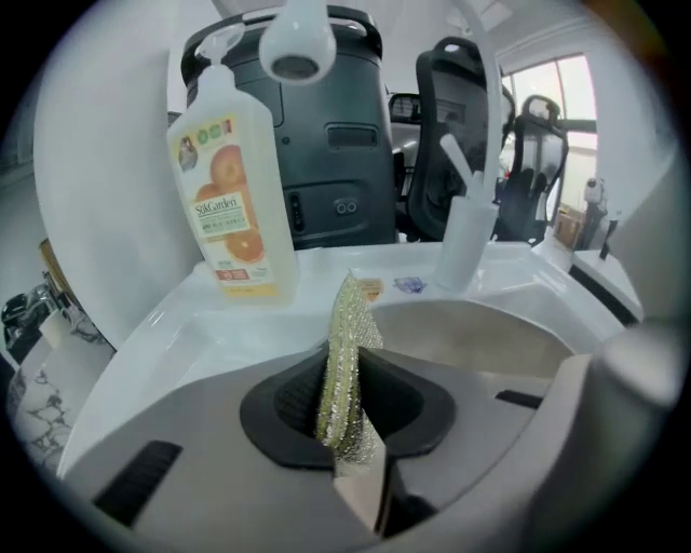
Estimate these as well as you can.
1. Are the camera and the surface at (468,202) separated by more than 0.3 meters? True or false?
false
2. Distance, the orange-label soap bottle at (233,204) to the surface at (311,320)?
~0.145 meters
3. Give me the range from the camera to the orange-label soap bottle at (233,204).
~0.120 meters
